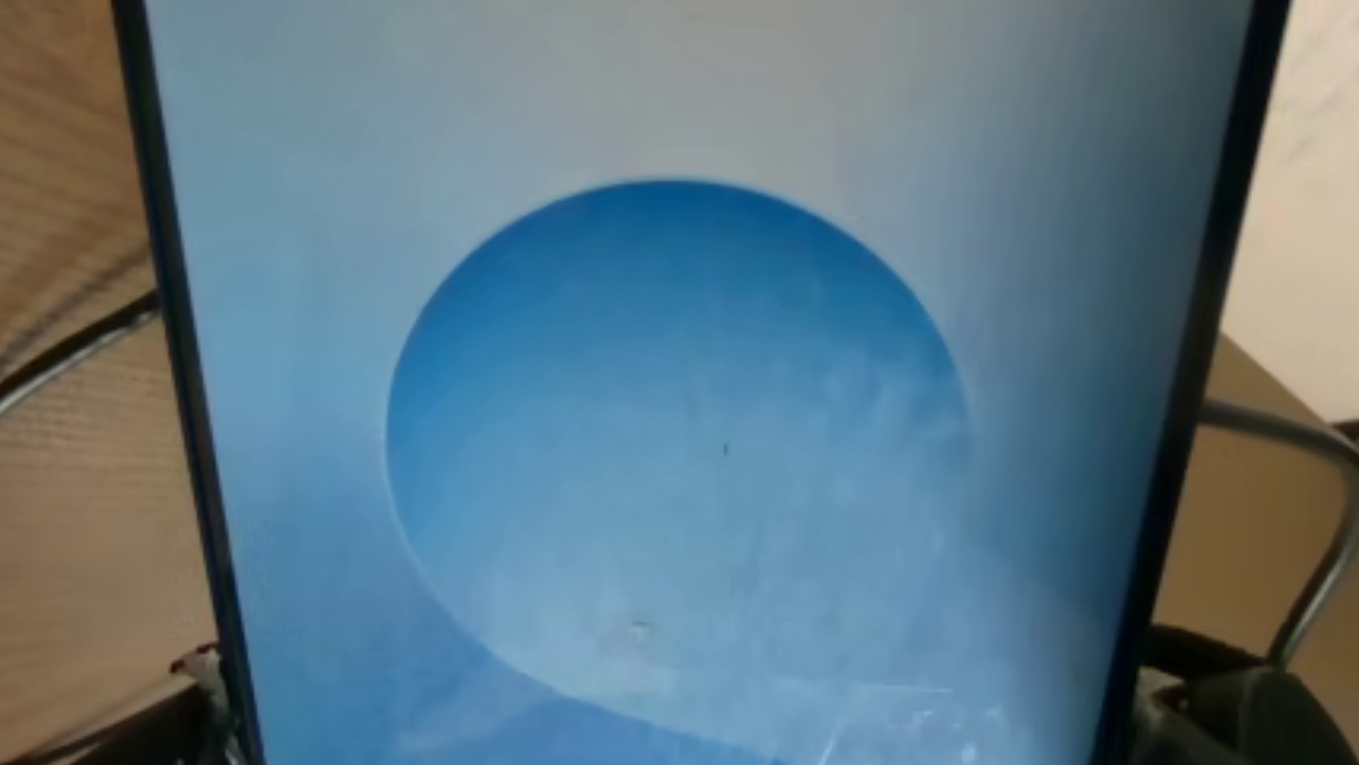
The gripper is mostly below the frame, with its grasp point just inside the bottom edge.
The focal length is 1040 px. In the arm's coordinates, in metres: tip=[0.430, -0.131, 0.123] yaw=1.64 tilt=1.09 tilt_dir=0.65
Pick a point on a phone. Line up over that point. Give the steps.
Phone: at (681, 445)
Spot straight below the gripper: (676, 746)
Offset right in the picture ≈ 0.018 m
Offset up in the picture ≈ 0.023 m
Picture right, in the arm's axes = (cos(yaw), sin(yaw)) = (cos(1.64), sin(1.64)) = (-0.069, 0.998)
Picture up, in the arm's axes = (-sin(yaw), cos(yaw)) = (-0.998, -0.069)
Move = offset right × picture right + offset up × picture up = 0.018 × (-0.069, 0.998) + 0.023 × (-0.998, -0.069) = (-0.024, 0.016) m
New position = tip + move = (0.430, -0.131) + (-0.024, 0.016) = (0.406, -0.115) m
Distance to move = √((-0.024)² + 0.016²) = 0.029 m
Lined up before the move (within 0.02 m)? 0.029 ≥ 0.02, so no
